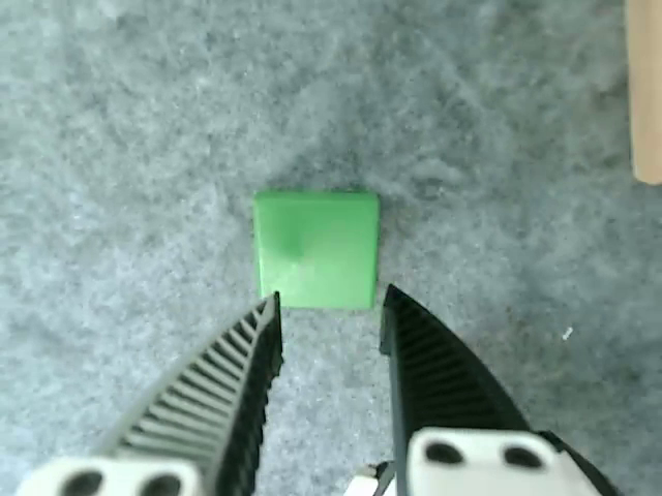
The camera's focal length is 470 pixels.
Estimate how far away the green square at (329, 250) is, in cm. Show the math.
Physical size ≈ 3.6 cm
Opposite edges: (254, 250), (378, 250)
Size in the image = 378 - 254 = 124 px
Depth = focal length * physical size / size in the image = 470 * 3.6 / 124 = 13.6 cm
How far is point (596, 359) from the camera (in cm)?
16.1
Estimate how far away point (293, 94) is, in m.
0.128
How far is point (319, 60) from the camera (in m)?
0.125
